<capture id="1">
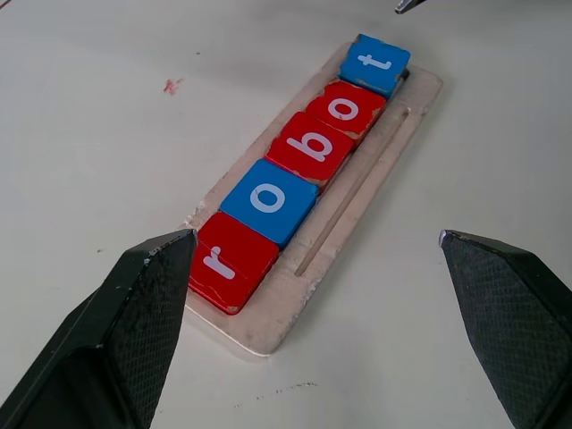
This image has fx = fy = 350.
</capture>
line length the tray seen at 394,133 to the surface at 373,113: 1.6 centimetres
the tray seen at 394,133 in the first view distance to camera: 17.9 centimetres
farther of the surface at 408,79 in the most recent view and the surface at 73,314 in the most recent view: The surface at 408,79 in the most recent view
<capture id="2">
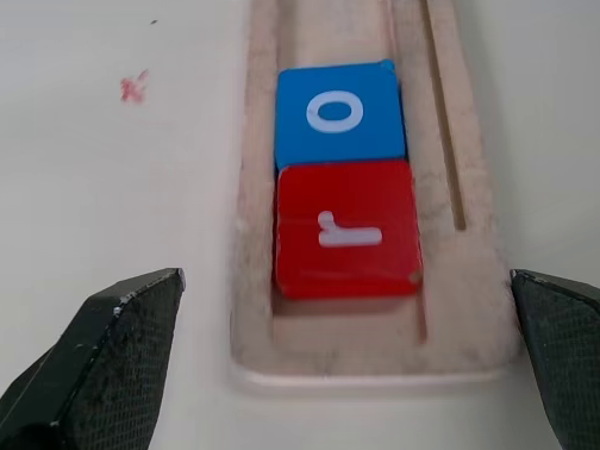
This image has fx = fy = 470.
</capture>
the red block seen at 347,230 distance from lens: 10.3 centimetres
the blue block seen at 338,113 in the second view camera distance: 11.9 centimetres
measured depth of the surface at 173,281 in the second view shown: 9.2 centimetres
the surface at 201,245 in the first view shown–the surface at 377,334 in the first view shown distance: 7.9 centimetres
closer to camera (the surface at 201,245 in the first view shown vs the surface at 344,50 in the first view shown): The surface at 201,245 in the first view shown
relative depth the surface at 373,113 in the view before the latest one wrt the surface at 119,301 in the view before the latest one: 11.1 centimetres
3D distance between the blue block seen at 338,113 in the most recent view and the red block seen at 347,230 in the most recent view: 3.3 centimetres
